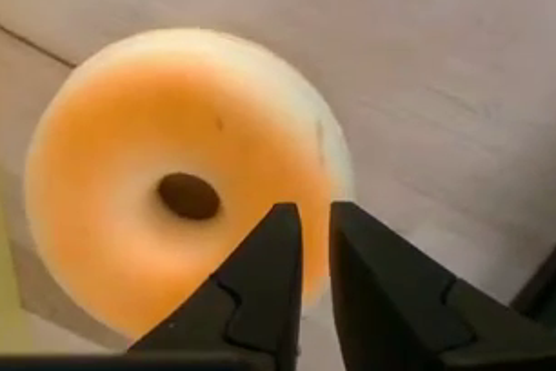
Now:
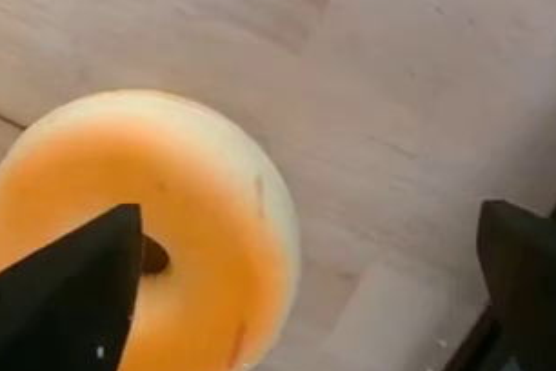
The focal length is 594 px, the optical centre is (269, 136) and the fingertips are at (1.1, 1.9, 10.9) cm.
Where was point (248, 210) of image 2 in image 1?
[308, 155]
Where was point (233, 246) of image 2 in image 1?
[292, 192]
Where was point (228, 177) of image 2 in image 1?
[288, 121]
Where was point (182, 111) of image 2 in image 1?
[240, 51]
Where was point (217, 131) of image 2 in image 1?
[276, 74]
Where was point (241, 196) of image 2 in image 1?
[301, 141]
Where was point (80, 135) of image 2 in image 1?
[137, 70]
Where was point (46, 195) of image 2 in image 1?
[102, 133]
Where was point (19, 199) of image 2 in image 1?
[73, 136]
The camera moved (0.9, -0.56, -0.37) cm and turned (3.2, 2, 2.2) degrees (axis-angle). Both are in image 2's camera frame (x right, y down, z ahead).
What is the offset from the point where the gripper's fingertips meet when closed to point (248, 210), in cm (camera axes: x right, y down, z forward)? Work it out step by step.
In image 1: (308, 155)
Lens distortion: small
With the camera's turn undone = (308, 155) rotated by (-3.2, -2, -2.2) degrees = (289, 187)
Shift in x = 289 - 248 = 41 px
Pixels from centre = 289 - 269 = 20 px
Depth = (focal length * move right - pixels from centre * move ahead) / shift = (594 * 0.9 - 20 * (-0.37)) / 41 = (534.6 - (-7.4)) / 41 = 542 / 41 = 13.2 cm
Right of the camera = (x - centre x) * depth / focal length = (248 - 269) * 13.2 / 594 = -0.5 cm
Down from the camera = (y - centre y) * depth / focal length = (210 - 136) * 13.2 / 594 = 1.6 cm
From the fingertips = (right, down, depth) - fingertips = (-0.5, 1.6, 13.2) - (1.1, 1.9, 10.9) = (-1.6, -0.3, 2.3) cm
Is that point where the fingertips would close? no
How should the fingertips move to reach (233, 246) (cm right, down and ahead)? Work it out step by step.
In image 1: (292, 192)
Lens distortion: small
With the camera's turn undone = (292, 192) rotated by (-3.2, -2, -2.2) degrees = (274, 225)
Shift in x = 274 - 233 = 41 px
Pixels from centre = 274 - 269 = 5 px
Depth = (focal length * move right - pixels from centre * move ahead) / shift = (594 * 0.9 - 5 * (-0.37)) / 41 = (534.6 - (-1.85)) / 41 = 536.45 / 41 = 13.1 cm
Right of the camera = (x - centre x) * depth / focal length = (233 - 269) * 13.1 / 594 = -0.8 cm
Down from the camera = (y - centre y) * depth / focal length = (246 - 136) * 13.1 / 594 = 2.4 cm
From the fingertips = (right, down, depth) - fingertips = (-0.8, 2.4, 13.1) - (1.1, 1.9, 10.9) = (-1.9, 0.5, 2.2) cm
Is that point where the fingertips would close? no
